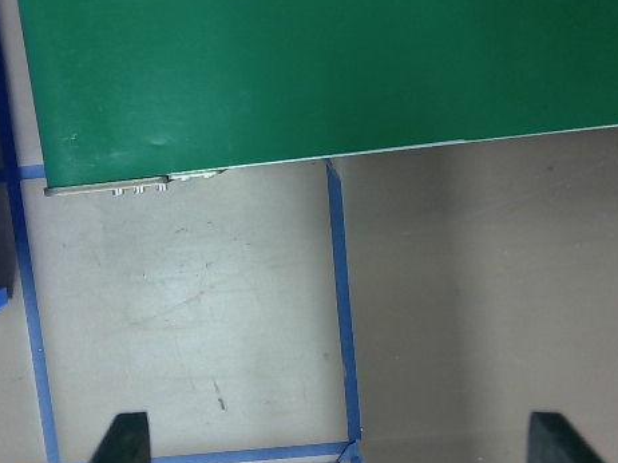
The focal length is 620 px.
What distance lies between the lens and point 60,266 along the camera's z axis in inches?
18.54

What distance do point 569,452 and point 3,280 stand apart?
1.467 feet

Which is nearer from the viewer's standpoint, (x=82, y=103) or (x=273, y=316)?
(x=82, y=103)

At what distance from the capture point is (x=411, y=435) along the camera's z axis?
1.635 feet

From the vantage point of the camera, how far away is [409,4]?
0.375 meters

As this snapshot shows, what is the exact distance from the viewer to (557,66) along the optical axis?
0.382 meters

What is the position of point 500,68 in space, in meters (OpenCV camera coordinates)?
(0.119, -0.101, 0.382)

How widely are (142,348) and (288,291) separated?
122mm

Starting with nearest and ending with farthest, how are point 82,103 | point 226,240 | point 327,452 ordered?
point 82,103 < point 226,240 < point 327,452

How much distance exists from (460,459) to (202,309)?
0.774 feet

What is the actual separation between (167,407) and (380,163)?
251 millimetres

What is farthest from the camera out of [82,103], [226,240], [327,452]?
[327,452]

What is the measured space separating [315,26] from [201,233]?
0.179 meters

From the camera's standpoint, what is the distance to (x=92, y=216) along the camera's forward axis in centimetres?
46.4

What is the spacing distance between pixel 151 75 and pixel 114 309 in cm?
19.2

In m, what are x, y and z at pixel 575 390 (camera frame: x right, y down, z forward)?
(0.208, 0.123, 0.494)

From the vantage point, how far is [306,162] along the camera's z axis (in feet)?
1.510

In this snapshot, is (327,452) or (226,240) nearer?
(226,240)

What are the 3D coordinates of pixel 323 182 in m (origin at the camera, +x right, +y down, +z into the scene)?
(0.010, -0.037, 0.463)

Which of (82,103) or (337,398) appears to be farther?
(337,398)

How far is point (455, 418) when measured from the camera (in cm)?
49.6

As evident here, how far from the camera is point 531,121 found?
1.272 ft

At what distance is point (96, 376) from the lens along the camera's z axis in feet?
1.596
